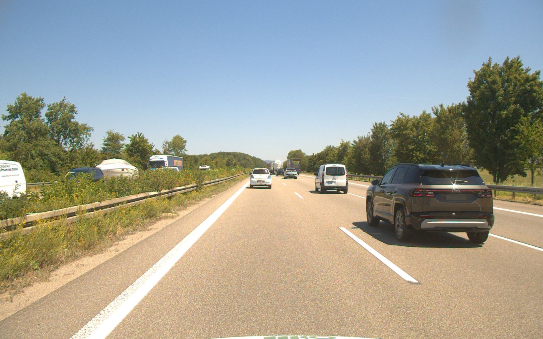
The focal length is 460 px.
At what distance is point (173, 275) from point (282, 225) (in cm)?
616

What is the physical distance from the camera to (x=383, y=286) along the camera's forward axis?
6.06 meters

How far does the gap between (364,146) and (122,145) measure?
41738 mm

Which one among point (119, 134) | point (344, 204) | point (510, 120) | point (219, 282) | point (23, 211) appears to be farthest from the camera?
point (119, 134)

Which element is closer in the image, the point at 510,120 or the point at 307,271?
the point at 307,271

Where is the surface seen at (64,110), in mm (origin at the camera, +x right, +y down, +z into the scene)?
(-29077, -7435, 62900)

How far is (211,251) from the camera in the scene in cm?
853

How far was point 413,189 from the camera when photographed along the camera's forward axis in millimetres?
9397

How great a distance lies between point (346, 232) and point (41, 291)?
7.16 metres

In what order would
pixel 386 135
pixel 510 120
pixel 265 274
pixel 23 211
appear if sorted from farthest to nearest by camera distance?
pixel 386 135, pixel 510 120, pixel 23 211, pixel 265 274

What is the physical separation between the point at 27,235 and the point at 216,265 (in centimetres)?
292

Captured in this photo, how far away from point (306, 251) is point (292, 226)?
12.7 ft

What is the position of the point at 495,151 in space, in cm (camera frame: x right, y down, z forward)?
(1715, -114, 3574)

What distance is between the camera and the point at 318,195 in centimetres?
2710

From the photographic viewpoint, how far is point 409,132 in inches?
2136

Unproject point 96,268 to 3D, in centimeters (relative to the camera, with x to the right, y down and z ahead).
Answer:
(-272, 147, 692)

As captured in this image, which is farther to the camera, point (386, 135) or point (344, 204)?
point (386, 135)

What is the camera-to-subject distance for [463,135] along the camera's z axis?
144 feet

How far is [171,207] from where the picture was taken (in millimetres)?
15102

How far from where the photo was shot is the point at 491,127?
34814 mm

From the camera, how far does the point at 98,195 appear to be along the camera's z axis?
1043 cm

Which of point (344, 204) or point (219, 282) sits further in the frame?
point (344, 204)

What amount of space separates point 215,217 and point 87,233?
603 cm
